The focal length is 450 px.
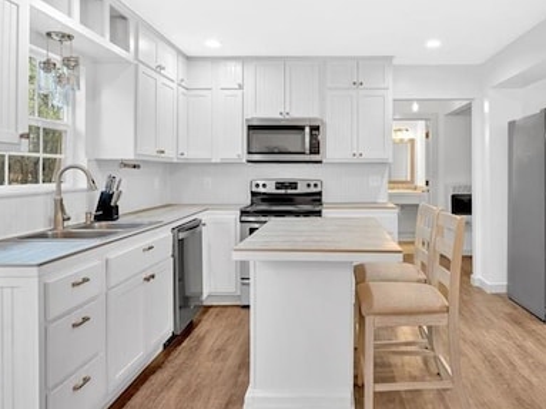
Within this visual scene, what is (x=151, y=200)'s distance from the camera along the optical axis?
4526 mm

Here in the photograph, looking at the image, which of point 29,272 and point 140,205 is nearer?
point 29,272

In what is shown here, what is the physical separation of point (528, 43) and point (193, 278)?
3.40m

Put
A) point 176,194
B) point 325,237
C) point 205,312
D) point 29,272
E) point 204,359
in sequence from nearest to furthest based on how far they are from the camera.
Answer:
point 29,272 → point 325,237 → point 204,359 → point 205,312 → point 176,194

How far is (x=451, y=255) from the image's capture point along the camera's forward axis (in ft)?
6.88

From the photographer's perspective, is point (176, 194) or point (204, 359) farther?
point (176, 194)

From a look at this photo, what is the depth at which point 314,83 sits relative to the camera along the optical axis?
14.7 feet

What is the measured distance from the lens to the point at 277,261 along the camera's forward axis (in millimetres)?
2150

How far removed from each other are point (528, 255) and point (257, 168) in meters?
2.82

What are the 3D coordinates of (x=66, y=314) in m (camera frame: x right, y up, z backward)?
(-0.88, -0.47, -2.09)

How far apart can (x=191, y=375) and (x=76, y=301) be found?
1.06 m

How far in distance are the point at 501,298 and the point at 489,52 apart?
2.44 m

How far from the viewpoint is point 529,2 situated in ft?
9.35

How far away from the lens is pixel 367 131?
4.46 meters

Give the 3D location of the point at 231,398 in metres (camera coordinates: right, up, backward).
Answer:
(-0.21, -1.06, -2.59)

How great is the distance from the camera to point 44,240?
2.53 meters

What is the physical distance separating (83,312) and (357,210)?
265 centimetres

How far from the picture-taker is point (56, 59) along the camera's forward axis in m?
3.02

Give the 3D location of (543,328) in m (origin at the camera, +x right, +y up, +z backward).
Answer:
(2.19, -1.00, -3.45)

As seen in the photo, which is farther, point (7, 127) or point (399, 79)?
point (399, 79)

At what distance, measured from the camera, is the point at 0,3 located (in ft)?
6.89

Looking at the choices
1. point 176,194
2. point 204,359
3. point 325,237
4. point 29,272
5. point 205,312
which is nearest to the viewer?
point 29,272

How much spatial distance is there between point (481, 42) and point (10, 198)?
3.77 metres
